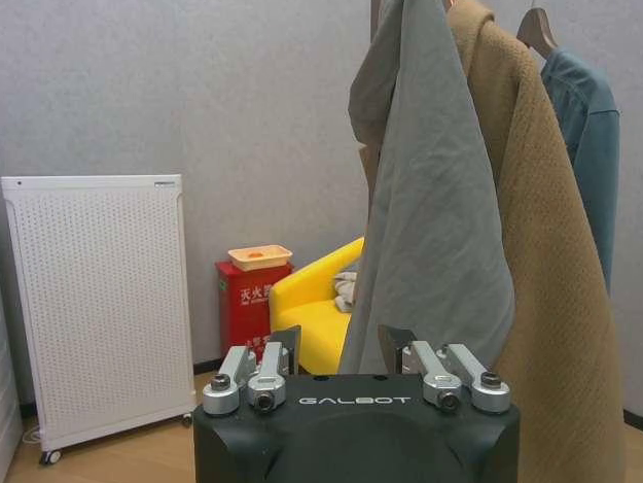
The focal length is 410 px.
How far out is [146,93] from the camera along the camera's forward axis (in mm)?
1804

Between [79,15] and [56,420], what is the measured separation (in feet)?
5.19

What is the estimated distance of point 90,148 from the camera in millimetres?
1729

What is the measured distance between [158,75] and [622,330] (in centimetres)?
228.6

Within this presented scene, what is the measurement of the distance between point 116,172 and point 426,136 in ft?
5.80

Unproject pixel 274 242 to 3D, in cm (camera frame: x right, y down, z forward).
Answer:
(-25.8, 0.6, 221.6)

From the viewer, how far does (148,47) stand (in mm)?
1777

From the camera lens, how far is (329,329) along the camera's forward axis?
172.8 centimetres

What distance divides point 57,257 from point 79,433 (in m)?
0.68

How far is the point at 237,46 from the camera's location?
196.2 cm

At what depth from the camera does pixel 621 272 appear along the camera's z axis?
5.462 feet

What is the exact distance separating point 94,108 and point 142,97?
20.5 centimetres

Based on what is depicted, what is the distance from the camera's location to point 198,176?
6.471ft

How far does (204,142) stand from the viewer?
1963 mm

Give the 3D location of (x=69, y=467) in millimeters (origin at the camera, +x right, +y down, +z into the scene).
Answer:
(-913, 817, 1440)

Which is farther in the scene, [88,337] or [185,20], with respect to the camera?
[185,20]

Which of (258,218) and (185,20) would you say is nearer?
(185,20)

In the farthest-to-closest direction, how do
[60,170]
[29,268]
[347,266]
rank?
[347,266], [60,170], [29,268]

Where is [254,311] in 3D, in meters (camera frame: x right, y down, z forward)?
(-0.329, 0.345, 1.992)

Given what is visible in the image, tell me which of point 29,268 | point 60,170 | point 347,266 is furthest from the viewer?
point 347,266

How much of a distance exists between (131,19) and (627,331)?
2475 mm

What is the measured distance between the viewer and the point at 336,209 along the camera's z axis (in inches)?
94.07
